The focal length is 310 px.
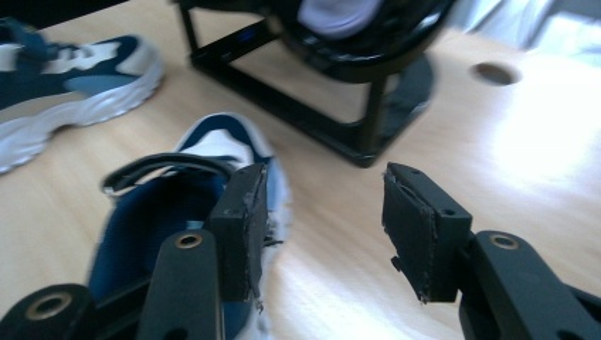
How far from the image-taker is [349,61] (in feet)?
0.664

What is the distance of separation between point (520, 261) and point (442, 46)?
42.4 centimetres

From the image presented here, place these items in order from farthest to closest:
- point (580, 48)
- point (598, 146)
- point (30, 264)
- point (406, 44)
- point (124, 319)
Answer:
point (580, 48)
point (598, 146)
point (30, 264)
point (406, 44)
point (124, 319)

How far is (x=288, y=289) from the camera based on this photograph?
20.6 cm

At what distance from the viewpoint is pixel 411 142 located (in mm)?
294

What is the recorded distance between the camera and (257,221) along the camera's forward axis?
85 millimetres

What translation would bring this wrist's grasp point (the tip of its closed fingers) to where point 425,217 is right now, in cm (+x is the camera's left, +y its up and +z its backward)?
(-2.1, -0.3, 4.0)

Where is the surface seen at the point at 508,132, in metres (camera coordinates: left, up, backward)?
(-0.206, 0.038, -0.301)

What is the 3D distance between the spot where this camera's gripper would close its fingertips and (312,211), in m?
0.135

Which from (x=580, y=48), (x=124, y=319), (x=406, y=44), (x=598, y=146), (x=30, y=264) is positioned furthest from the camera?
(x=580, y=48)

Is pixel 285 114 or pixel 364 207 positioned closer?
pixel 364 207

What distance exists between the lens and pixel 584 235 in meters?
0.228

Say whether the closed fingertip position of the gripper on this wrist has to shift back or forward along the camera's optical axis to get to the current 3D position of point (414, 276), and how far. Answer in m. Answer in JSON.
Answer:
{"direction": "back", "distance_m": 0.034}

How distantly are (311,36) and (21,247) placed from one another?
0.264 metres

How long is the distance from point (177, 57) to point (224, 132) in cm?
23.1

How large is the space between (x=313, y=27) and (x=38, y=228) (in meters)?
0.259

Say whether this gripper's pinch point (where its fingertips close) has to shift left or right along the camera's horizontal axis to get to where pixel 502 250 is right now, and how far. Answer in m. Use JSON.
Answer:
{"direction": "right", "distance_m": 0.033}

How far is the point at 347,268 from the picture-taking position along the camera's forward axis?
0.215 metres

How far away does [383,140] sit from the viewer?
278 millimetres

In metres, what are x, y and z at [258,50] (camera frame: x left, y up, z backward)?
(0.053, 0.159, -0.407)

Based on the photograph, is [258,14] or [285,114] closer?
[258,14]

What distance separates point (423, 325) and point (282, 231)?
111 mm

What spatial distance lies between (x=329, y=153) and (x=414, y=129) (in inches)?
3.61

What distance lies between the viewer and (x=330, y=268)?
215 mm

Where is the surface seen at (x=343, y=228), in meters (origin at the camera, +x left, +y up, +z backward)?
(-0.034, -0.045, -0.236)

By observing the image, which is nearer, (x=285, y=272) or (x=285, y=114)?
(x=285, y=272)

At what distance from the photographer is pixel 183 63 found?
390mm
